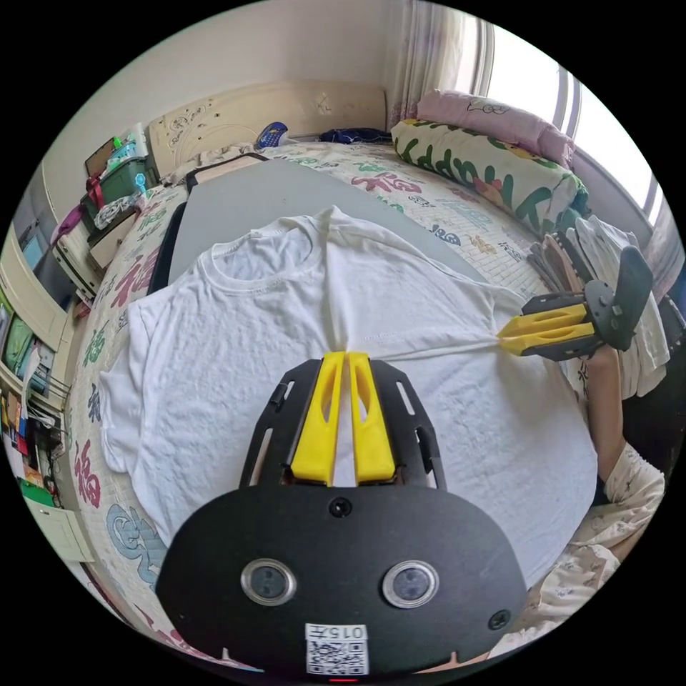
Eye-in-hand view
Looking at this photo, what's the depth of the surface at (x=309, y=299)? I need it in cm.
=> 25.3 cm.
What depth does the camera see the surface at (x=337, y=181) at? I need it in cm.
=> 53.7 cm.
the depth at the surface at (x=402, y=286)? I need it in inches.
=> 10.5 in.
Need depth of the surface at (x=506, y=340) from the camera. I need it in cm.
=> 22.2 cm.
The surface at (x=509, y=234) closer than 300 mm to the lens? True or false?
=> False.
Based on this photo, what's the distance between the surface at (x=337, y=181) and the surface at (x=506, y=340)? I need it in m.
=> 0.686 m.
